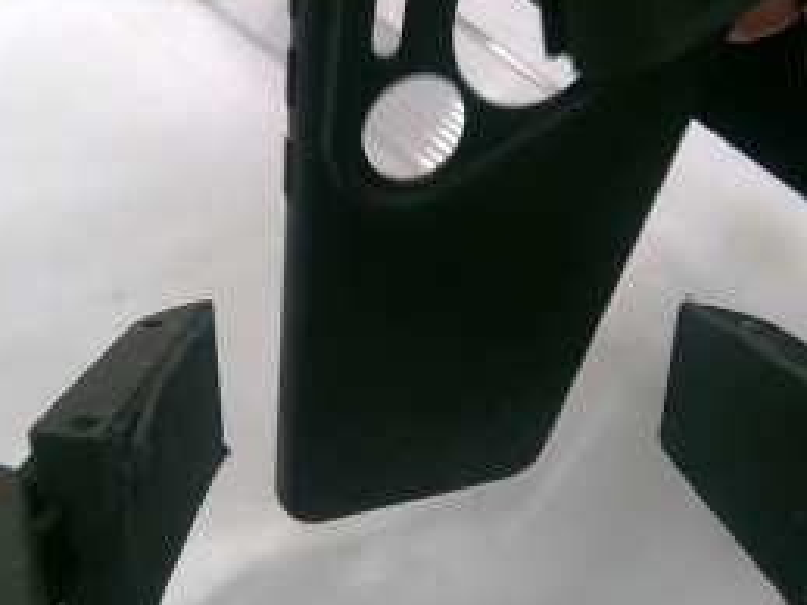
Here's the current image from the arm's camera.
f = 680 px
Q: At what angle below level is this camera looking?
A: About 46 deg
